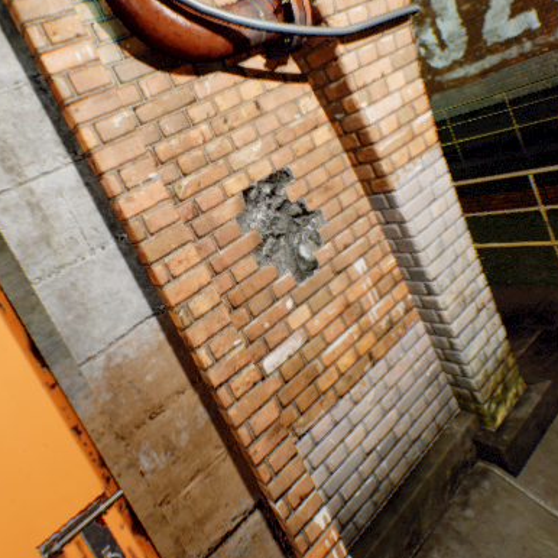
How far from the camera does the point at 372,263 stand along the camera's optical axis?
8.75 feet

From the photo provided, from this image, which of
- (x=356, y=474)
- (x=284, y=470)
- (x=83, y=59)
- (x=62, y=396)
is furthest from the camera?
(x=356, y=474)

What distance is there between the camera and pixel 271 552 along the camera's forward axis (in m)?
2.19

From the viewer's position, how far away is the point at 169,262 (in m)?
1.77

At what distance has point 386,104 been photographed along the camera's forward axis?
2379 millimetres

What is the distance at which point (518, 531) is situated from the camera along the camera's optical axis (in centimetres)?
275

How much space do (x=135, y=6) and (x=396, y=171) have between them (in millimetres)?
1509

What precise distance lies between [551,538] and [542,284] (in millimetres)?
9068

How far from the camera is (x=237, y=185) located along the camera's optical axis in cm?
213

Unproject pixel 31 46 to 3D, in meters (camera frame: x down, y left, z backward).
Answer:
(-0.83, 0.88, -1.47)

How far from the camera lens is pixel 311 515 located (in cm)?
222

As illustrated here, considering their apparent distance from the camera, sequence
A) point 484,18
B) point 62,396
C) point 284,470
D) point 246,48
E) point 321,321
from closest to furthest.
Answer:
1. point 62,396
2. point 246,48
3. point 284,470
4. point 321,321
5. point 484,18

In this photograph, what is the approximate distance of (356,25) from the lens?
206cm

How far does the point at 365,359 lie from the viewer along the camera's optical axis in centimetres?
264

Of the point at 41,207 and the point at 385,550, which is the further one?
the point at 385,550

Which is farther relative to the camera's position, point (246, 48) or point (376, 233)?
point (376, 233)

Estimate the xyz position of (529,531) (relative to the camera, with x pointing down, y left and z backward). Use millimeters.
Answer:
(1270, -1265, -2745)

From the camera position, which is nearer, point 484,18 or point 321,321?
point 321,321

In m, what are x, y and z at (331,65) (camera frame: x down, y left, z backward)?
(-1.06, -0.25, -2.21)

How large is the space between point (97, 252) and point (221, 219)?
2.01 feet

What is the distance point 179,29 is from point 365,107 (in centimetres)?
100

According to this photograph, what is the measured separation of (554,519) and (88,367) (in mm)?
2548

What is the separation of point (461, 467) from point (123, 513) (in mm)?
2004
